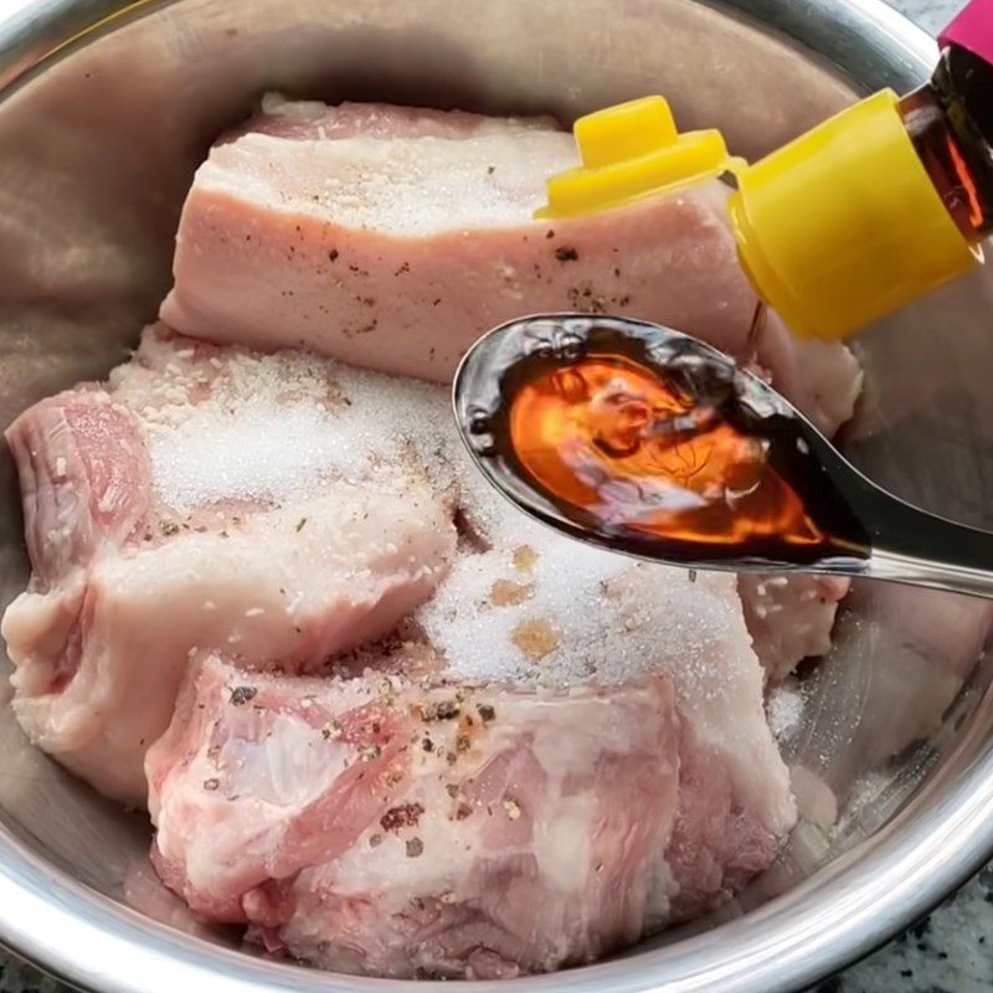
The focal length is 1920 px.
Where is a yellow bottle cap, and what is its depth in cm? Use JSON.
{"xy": [847, 225], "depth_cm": 29.9}
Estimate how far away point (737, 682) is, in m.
0.332
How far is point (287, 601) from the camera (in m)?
0.331
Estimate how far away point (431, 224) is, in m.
0.356
